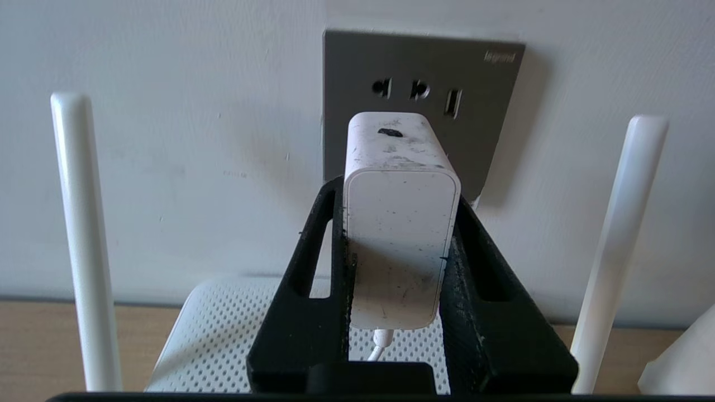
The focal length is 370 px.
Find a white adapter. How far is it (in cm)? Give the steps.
Pixel: (403, 187)
Edge pixels: (343, 219), (454, 222)
Apparent size = √((454 − 343)² + (222 − 219)²) = 111 px
True size ≈ 3.0 cm
Depth = focal length × true size ÷ apparent size = 370 × 3.0 ÷ 111 = 10.0 cm
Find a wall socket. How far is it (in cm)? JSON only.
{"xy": [443, 79], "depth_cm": 18.0}
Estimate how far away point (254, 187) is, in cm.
21.9
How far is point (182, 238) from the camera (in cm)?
23.8
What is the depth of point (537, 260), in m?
0.250
